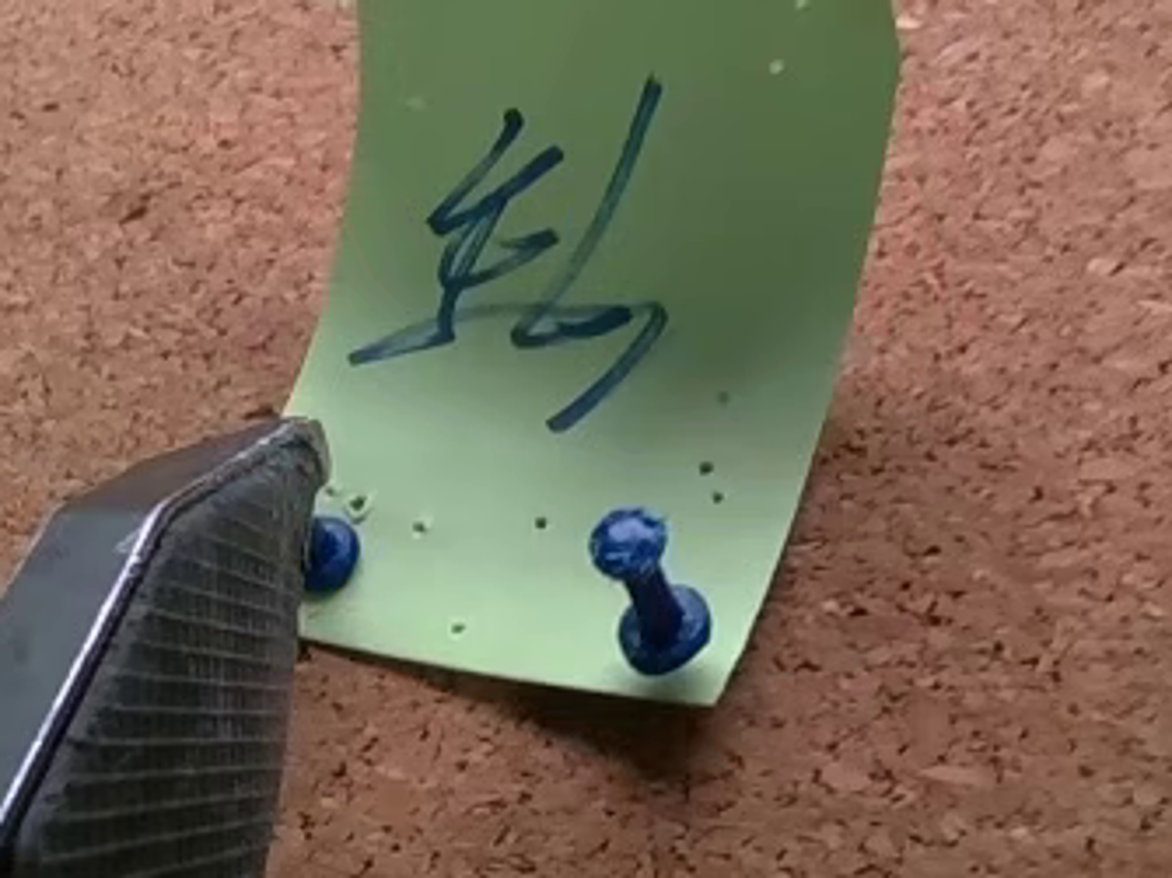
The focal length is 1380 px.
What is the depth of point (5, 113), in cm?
16.8
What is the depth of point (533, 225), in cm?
13.4
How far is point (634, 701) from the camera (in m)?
0.112
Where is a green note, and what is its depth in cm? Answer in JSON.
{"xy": [592, 365], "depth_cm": 13.1}
